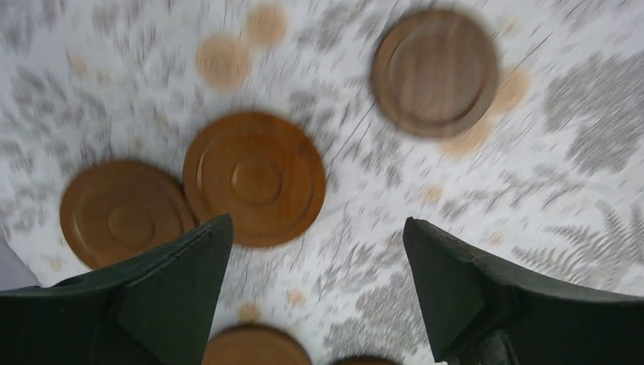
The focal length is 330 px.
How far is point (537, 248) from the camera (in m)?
0.266
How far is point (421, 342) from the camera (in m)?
0.294
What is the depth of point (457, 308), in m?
0.094
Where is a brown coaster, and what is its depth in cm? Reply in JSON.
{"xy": [434, 71], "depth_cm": 22.7}
